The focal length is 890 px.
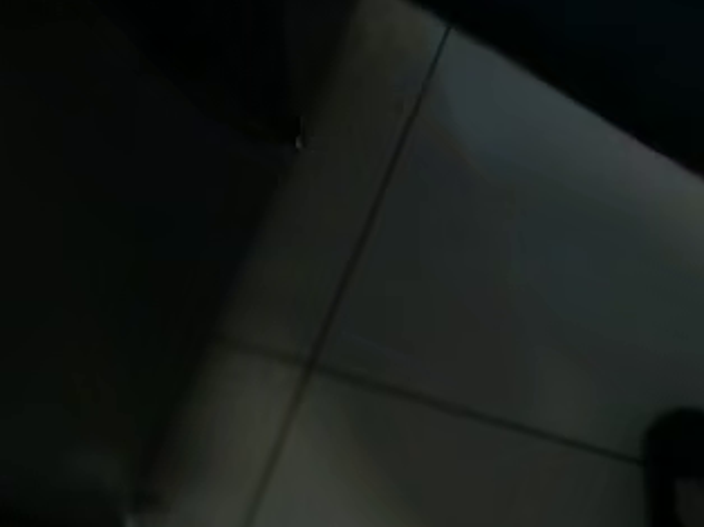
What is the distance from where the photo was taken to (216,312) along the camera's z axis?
0.625 meters

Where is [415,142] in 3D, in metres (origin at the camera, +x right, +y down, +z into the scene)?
(0.054, -0.100, 0.741)

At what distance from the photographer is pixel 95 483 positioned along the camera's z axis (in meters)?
0.560

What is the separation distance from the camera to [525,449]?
63.9cm

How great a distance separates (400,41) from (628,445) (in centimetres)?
36.6

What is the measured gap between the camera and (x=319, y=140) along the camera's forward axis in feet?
2.292

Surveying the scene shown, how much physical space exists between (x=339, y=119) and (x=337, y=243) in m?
0.098

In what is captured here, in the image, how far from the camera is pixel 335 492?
663 millimetres

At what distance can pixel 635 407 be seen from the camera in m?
0.625

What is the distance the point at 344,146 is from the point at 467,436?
241 millimetres

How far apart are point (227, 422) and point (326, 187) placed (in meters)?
0.188

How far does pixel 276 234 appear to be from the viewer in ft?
2.210

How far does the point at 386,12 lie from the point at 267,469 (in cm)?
37.3

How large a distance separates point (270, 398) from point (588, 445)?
232 millimetres

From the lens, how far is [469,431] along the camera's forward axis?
654 mm

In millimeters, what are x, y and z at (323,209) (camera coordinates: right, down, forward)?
(-20, -41, 693)

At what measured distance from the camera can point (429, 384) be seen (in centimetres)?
67.0

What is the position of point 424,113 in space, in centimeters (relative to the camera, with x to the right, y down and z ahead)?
(6.1, -12.5, 74.4)
